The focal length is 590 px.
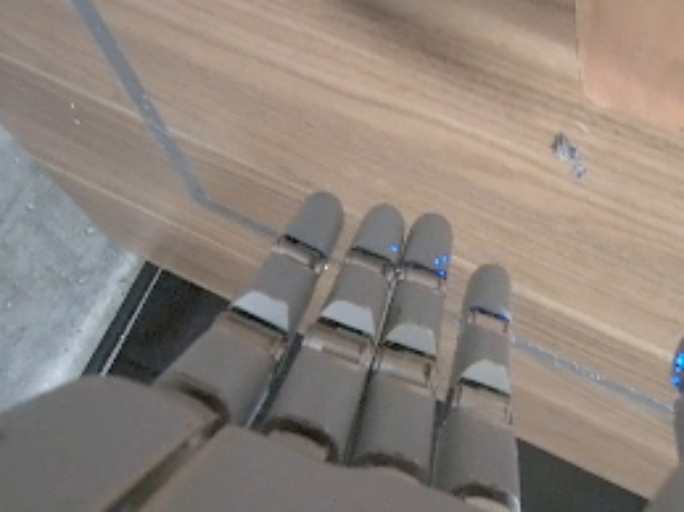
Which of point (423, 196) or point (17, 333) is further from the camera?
point (17, 333)

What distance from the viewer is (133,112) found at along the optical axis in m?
0.433

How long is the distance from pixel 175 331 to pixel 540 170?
0.608m

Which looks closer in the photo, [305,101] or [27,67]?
[305,101]

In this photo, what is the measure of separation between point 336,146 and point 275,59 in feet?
0.177

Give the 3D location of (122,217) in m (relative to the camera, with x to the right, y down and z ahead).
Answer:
(-0.218, -0.031, 0.659)

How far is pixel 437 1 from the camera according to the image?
0.729 feet

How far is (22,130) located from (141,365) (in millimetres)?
293

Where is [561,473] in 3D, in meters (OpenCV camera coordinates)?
(0.263, 0.240, 0.646)

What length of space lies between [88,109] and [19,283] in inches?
11.32

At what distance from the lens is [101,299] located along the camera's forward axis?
0.790 metres

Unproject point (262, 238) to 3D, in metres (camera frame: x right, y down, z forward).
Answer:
(-0.062, -0.010, 0.511)

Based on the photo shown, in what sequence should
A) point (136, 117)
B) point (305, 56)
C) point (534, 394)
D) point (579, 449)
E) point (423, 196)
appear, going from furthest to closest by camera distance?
point (579, 449) > point (534, 394) > point (136, 117) > point (423, 196) > point (305, 56)

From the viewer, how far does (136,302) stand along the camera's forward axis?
79.7cm

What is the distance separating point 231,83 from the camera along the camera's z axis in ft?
1.115

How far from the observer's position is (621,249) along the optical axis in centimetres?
27.5

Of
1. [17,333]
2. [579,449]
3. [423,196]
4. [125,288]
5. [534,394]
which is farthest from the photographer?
[125,288]

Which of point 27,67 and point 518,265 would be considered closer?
point 518,265

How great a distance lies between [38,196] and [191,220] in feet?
0.662

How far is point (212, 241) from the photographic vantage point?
1.907ft

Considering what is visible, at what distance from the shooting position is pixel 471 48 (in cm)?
23.1

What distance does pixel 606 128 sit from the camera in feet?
0.731

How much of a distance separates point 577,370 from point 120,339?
581mm
